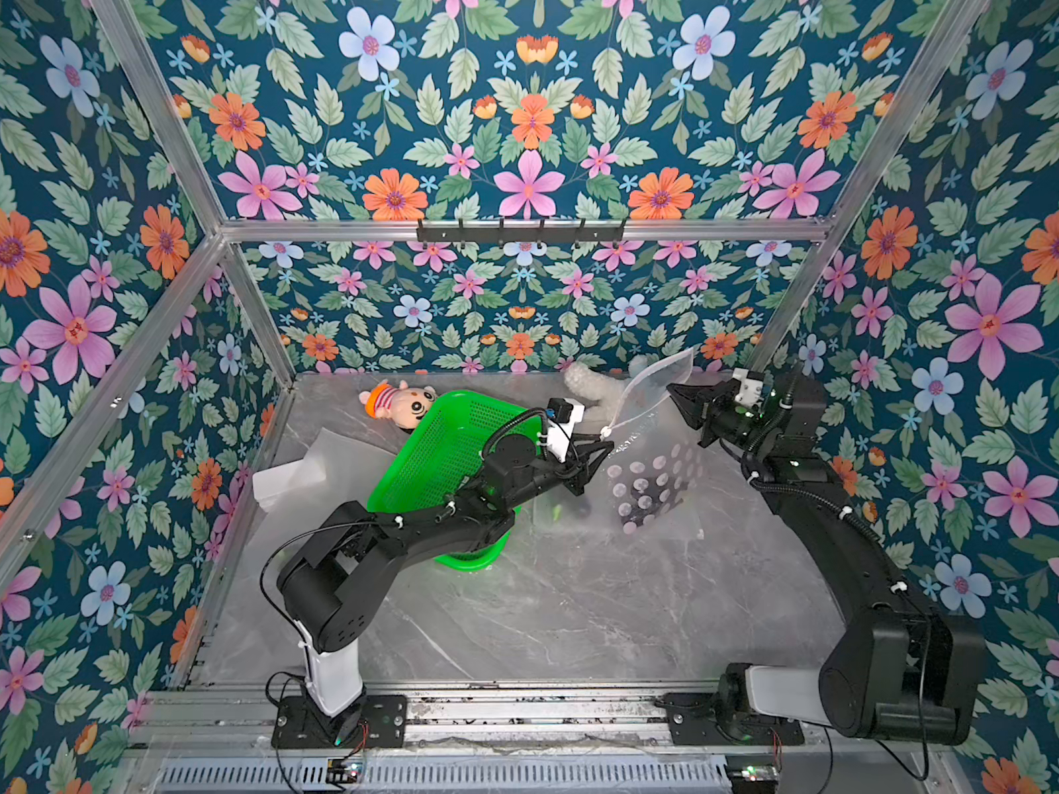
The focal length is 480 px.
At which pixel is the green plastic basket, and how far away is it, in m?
(442, 448), 1.060 m
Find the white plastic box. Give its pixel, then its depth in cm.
(267, 485), 96.9 cm
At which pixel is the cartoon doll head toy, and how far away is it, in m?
(408, 407), 1.057 m
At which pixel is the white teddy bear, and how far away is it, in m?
(590, 388), 1.069 m
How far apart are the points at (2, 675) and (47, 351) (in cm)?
38.6
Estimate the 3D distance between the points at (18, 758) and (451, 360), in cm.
96.5
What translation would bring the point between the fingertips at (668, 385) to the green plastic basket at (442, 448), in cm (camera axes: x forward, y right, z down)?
26.7, -39.9, 11.8
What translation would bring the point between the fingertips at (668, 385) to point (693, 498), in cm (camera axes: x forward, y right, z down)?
17.9, 11.5, 21.4
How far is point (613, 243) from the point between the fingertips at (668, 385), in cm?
32.7
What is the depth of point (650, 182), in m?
0.893
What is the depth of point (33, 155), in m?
0.596
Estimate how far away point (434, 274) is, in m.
1.044
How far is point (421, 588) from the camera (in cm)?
89.2
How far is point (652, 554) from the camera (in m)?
0.927
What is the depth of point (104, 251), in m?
0.704
